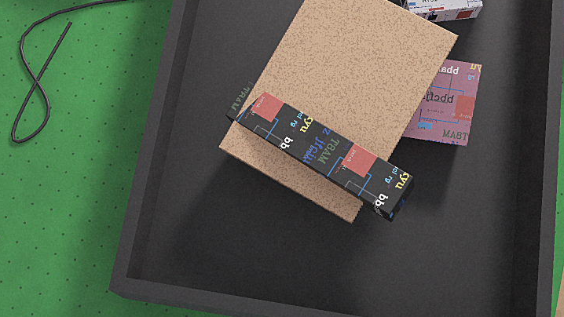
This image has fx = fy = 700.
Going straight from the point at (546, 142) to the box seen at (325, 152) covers 9 inches.
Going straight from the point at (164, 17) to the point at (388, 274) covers 15 inches.
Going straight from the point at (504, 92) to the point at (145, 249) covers 17 inches.
